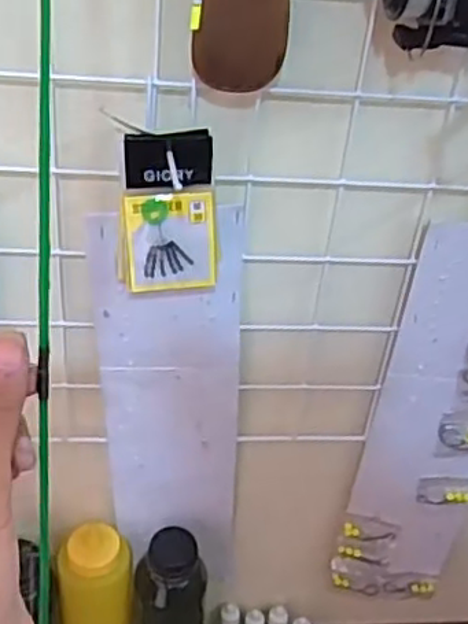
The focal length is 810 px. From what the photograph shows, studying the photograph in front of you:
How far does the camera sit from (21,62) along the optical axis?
45.2cm

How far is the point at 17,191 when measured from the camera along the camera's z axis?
0.504 m

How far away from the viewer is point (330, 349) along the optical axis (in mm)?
595

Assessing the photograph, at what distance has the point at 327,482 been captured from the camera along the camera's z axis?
78.8cm

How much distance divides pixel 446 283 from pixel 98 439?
0.284m

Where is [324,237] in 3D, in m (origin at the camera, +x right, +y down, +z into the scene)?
(0.060, -0.049, 0.534)

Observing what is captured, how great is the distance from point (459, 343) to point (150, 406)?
227 millimetres

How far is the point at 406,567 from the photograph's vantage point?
73.7 cm

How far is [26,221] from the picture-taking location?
0.514 meters

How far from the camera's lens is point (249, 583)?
2.660 feet

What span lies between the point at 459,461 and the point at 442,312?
5.93 inches

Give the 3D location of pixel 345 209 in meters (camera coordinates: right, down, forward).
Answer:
(0.072, -0.067, 0.523)

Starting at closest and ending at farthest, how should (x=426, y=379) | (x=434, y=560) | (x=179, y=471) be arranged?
(x=426, y=379), (x=179, y=471), (x=434, y=560)

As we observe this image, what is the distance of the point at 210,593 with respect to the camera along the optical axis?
0.731m

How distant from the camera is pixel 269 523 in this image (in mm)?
809

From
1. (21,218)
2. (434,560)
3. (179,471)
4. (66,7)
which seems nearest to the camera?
(66,7)

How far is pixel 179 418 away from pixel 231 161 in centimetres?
21.1

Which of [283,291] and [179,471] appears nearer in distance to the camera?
[283,291]

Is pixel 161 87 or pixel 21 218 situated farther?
pixel 21 218

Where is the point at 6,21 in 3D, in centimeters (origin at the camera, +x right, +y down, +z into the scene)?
(-12.4, -15.8, 43.8)

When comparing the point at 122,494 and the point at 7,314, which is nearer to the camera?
the point at 7,314

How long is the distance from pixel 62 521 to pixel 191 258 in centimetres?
34.7

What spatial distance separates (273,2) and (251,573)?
57.9cm
